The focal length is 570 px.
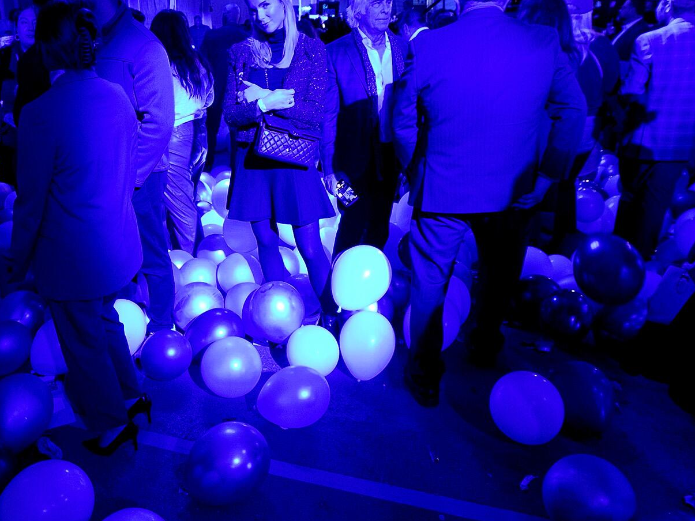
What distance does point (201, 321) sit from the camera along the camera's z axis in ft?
9.09

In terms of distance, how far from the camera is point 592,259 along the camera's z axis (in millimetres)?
3133

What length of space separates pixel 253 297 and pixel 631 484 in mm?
1758

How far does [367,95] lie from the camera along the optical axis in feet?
9.79

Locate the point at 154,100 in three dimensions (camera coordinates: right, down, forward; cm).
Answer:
(-85, -71, 243)

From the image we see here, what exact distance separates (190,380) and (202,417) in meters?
0.33

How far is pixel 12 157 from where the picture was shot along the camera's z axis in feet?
12.4

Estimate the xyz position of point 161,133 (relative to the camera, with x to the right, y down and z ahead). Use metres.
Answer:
(-0.85, -0.58, 2.51)

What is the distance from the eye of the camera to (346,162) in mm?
3150

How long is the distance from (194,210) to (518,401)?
2205mm

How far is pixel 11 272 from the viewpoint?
202cm

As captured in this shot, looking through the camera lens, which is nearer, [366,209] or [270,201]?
[270,201]

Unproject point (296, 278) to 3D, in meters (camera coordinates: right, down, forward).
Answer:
(-0.30, 0.10, 3.28)

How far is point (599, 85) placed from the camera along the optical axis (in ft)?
13.4

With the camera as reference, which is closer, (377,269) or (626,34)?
(377,269)

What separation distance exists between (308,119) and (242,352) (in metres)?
1.10

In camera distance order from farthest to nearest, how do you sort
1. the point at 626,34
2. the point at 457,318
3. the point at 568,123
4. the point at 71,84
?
1. the point at 626,34
2. the point at 457,318
3. the point at 568,123
4. the point at 71,84

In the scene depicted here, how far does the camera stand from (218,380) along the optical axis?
249cm

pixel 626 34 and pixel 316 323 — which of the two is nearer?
pixel 316 323

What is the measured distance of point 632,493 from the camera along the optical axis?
6.33 feet

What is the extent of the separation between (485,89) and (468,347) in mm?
1460

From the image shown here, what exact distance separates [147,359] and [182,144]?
125 cm

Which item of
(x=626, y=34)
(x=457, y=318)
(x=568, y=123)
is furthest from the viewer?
(x=626, y=34)
